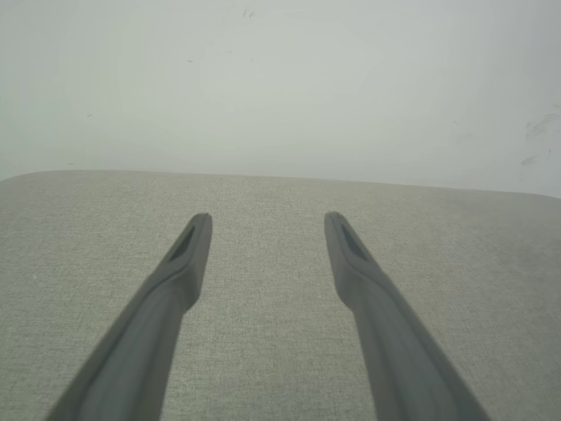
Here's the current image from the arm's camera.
From where the picture was taken, pixel <545, 161> is about 748 millimeters away.
The 3D distance between pixel <321, 259> and pixel <366, 123> comes to 439 millimeters.
Measured from the camera, pixel <321, 259> is 312 millimeters away.
Measured point to point, pixel <200, 83> and pixel <509, 121> are 724 millimeters apart.
